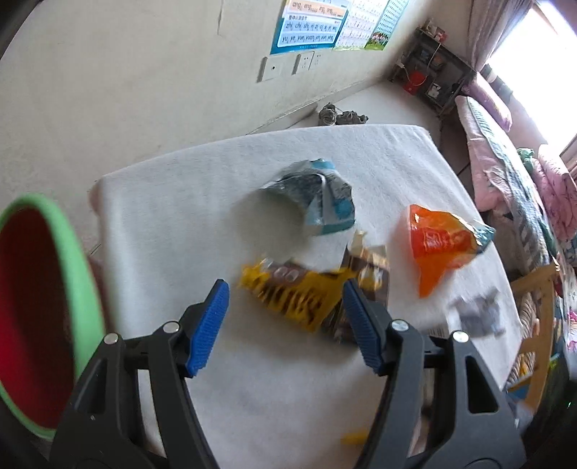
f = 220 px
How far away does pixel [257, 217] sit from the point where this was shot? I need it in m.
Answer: 0.19 m
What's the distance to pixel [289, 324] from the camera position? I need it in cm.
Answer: 16 cm
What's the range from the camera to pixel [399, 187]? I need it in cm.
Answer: 26 cm
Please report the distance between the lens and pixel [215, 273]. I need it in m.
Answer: 0.16 m
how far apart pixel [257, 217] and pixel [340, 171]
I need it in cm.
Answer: 12 cm
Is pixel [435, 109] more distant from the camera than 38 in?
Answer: Yes
